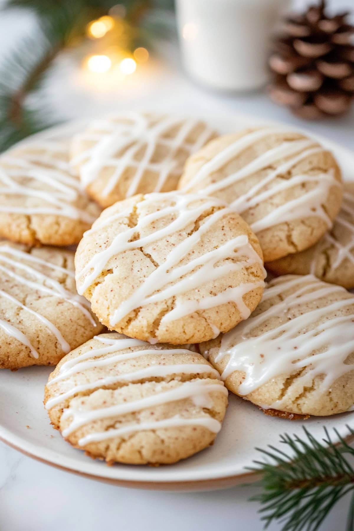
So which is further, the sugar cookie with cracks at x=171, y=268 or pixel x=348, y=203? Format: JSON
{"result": "pixel x=348, y=203"}
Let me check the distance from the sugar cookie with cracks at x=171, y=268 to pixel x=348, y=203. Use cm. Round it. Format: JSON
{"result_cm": 11}
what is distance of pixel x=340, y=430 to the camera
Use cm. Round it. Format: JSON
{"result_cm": 29}
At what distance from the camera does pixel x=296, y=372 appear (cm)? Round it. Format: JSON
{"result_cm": 30}
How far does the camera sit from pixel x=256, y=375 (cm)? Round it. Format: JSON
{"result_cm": 29}
